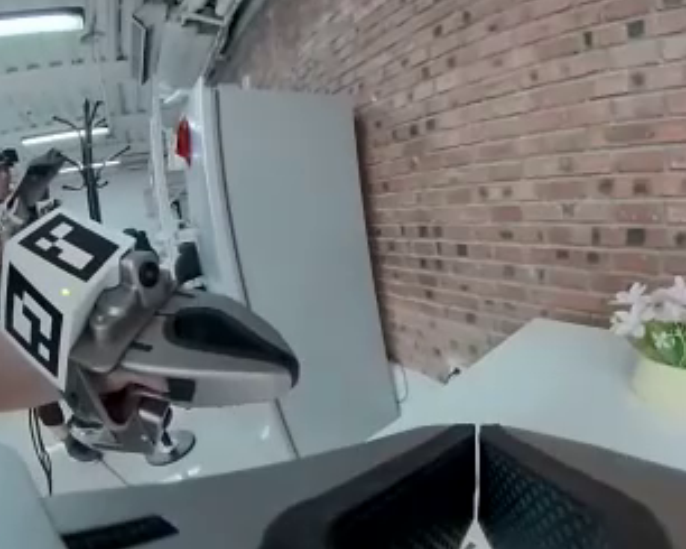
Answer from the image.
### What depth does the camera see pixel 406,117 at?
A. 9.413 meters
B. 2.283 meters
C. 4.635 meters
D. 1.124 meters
D.

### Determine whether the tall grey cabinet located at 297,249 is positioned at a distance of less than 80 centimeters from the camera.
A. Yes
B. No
B.

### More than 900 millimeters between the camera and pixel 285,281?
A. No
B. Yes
B.

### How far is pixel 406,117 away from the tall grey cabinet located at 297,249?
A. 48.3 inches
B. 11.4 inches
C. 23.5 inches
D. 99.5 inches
C.

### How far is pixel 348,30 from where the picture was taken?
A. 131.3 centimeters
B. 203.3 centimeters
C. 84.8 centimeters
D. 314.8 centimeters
A.

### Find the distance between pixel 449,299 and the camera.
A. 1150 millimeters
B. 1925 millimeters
A.

